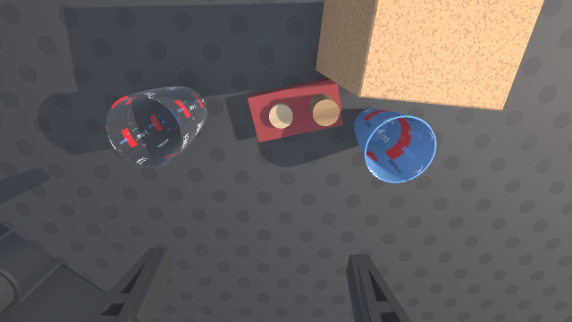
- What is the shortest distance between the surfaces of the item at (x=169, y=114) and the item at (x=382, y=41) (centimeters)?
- 12.1 cm
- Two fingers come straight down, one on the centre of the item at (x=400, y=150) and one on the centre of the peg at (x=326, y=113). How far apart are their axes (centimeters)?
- 6.7 cm
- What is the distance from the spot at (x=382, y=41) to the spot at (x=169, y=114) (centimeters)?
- 25.5 cm
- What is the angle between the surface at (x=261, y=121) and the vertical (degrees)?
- 90 degrees
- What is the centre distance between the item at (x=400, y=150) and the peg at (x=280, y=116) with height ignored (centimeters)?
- 10.3 cm
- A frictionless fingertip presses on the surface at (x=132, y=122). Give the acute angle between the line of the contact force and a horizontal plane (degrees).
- 2 degrees
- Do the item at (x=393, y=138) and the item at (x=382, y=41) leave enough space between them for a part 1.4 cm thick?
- Yes
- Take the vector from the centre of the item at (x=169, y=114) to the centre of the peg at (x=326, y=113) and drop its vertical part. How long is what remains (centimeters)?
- 15.0 cm
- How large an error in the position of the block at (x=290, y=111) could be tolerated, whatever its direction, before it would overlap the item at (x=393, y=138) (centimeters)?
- 1.4 cm
